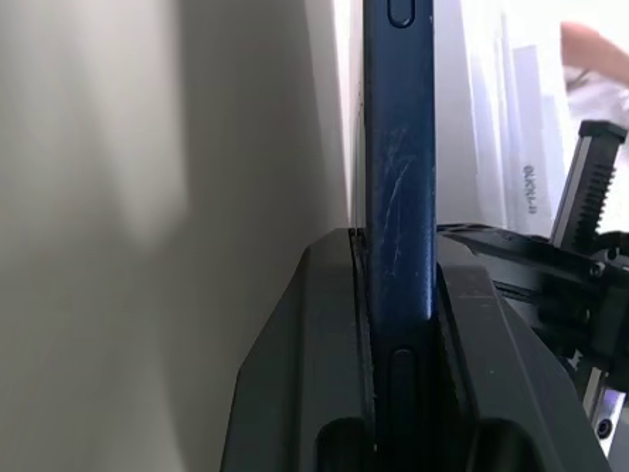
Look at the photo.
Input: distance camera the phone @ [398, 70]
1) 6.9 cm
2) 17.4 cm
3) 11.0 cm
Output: 1
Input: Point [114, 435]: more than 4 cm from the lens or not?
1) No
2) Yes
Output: 2
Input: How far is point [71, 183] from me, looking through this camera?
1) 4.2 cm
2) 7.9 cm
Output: 2
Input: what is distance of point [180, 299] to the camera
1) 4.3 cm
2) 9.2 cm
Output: 2
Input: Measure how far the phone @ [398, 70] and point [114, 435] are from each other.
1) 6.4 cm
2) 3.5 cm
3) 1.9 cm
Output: 1
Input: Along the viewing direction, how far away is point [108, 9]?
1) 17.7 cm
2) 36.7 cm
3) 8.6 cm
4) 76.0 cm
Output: 3
